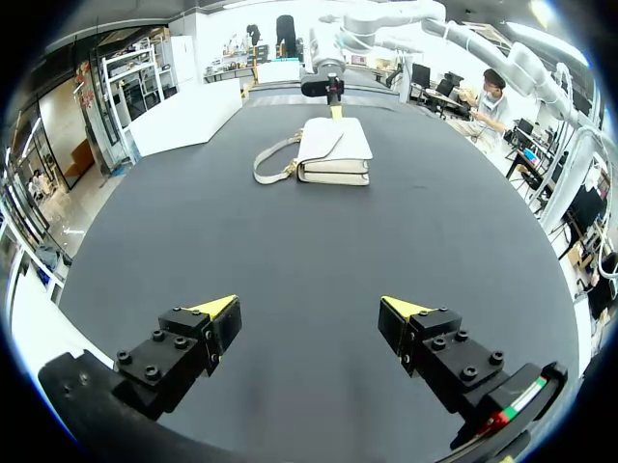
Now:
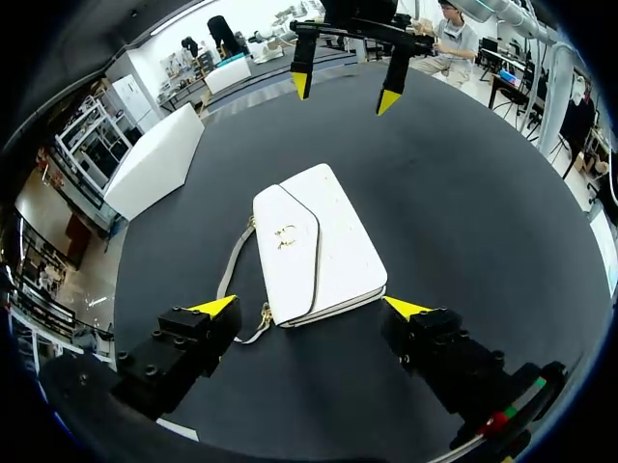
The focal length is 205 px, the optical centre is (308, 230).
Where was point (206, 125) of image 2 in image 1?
[244, 105]
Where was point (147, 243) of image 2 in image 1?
[150, 180]
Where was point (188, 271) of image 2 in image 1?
[180, 212]
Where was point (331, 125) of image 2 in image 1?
hidden
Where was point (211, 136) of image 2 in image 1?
[246, 115]
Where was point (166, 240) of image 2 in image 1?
[170, 182]
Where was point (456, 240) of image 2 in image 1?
[442, 262]
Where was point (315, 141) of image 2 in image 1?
hidden
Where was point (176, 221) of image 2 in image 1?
[186, 170]
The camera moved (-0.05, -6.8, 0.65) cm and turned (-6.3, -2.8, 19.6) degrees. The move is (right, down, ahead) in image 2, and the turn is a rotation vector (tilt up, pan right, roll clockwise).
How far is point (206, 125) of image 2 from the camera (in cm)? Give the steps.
Match in image 1: (244, 105)
Lens distortion: too large to triangulate
Depth ~ 74.3 cm
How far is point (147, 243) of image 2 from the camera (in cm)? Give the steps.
Match in image 1: (150, 180)
Lens distortion: too large to triangulate
Depth ~ 42.5 cm
